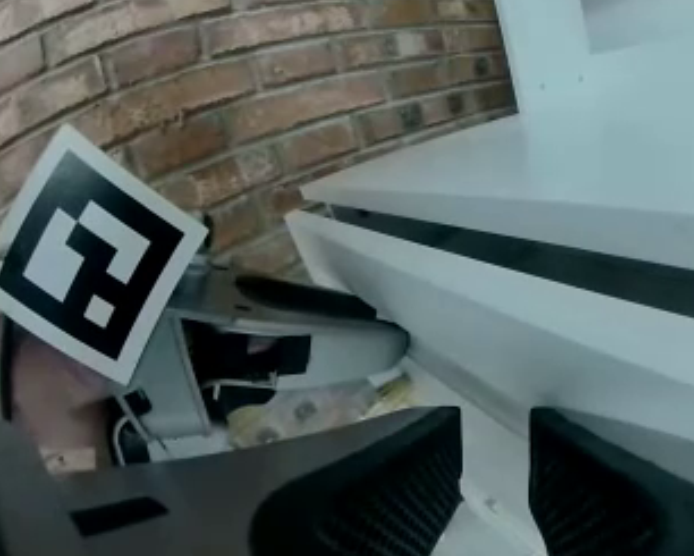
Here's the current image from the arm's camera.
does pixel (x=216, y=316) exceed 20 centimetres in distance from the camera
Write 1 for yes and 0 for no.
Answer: 0
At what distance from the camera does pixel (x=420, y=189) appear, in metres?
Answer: Approximately 0.148 metres.
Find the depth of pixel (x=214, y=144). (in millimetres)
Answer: About 452 millimetres from the camera.
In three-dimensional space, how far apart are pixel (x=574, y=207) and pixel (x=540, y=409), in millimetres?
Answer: Around 62 millimetres.
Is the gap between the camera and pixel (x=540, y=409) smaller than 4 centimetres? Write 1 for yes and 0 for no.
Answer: 0
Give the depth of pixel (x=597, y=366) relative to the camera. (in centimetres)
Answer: It's roughly 6.9 centimetres from the lens.
